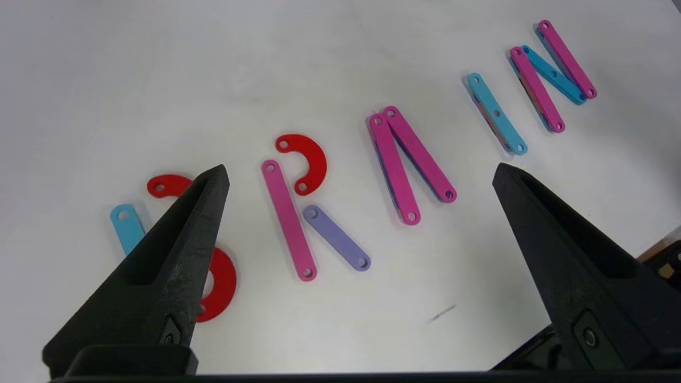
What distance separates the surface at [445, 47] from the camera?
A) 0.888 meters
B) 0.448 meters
B

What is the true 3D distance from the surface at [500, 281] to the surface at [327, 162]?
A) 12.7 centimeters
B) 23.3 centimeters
B

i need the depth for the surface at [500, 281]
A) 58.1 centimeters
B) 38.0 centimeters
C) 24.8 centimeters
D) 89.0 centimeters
B

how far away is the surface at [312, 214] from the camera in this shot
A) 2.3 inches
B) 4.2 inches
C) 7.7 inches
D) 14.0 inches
D

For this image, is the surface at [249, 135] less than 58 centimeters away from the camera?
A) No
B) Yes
B

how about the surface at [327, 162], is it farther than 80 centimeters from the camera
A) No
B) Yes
A

